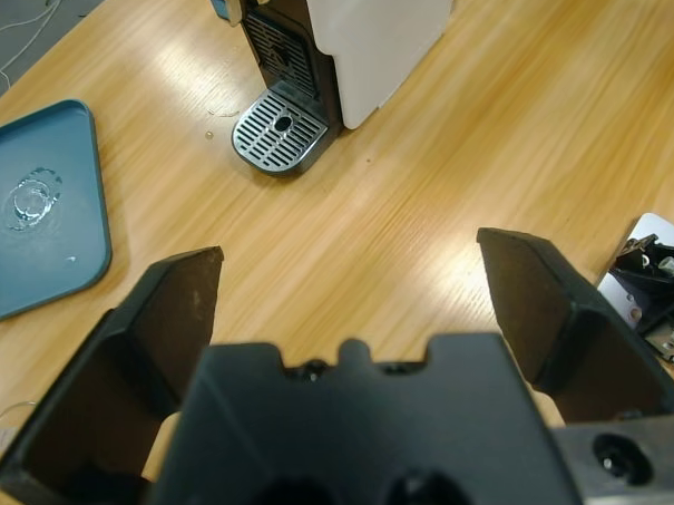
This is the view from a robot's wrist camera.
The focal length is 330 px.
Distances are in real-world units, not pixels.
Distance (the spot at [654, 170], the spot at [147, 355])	43.7 centimeters.
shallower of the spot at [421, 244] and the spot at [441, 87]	The spot at [421, 244].
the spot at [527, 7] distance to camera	38.9 centimeters.
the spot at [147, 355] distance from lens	7.9 centimeters.
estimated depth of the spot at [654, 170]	31.3 centimeters.
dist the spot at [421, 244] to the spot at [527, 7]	31.9 centimeters.
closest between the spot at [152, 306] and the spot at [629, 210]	The spot at [152, 306].
